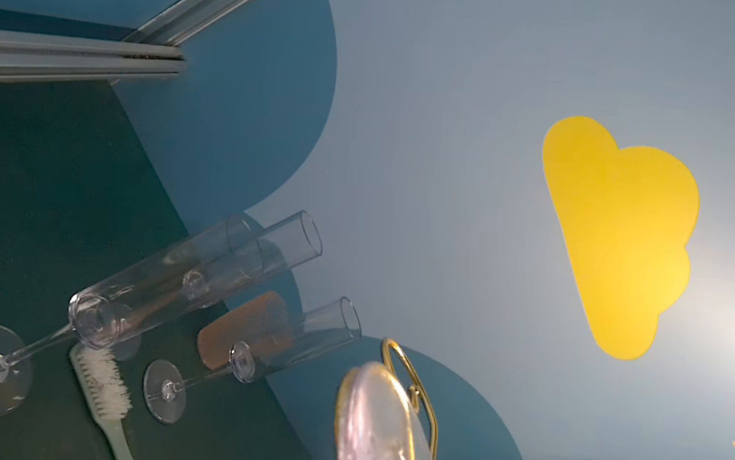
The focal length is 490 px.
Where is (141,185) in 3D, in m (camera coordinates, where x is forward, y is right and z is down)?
(0.642, -0.307, -0.054)

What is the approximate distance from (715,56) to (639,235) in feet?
0.74

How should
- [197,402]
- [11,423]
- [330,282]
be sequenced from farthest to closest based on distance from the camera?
1. [330,282]
2. [197,402]
3. [11,423]

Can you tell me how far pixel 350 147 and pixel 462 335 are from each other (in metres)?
0.33

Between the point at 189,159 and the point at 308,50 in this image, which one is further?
the point at 189,159

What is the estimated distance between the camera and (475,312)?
0.78m

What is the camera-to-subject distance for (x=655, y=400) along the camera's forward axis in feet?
2.61

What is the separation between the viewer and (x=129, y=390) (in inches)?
19.35

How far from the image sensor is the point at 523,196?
72.2 cm

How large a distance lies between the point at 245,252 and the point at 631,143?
0.58 metres

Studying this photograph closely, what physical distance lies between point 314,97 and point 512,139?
0.927 feet

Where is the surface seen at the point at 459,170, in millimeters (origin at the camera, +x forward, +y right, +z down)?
(718, 130, -75)

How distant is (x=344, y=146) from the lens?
721 millimetres

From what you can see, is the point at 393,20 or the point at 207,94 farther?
the point at 207,94

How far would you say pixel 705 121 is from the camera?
678 millimetres

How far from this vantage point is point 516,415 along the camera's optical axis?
2.700 feet

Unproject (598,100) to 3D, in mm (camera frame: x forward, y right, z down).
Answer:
(679, 301, -156)

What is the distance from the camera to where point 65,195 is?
0.51 meters

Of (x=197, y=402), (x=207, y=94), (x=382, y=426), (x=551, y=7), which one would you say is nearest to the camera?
(x=382, y=426)

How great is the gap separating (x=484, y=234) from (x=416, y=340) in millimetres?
195

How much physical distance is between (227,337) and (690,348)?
2.233ft

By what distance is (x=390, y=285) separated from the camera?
77.6cm

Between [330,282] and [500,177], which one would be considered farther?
[330,282]
